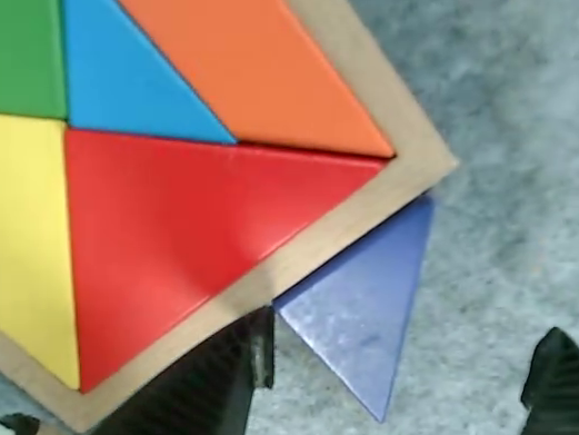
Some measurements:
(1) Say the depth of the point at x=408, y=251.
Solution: About 11.6 centimeters
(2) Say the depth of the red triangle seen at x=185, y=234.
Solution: About 11.3 centimeters
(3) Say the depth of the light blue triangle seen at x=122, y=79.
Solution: About 10.2 centimeters
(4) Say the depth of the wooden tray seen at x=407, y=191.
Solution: About 11.0 centimeters
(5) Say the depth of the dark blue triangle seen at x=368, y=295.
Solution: About 12.0 centimeters
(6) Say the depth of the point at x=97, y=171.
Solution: About 10.8 centimeters
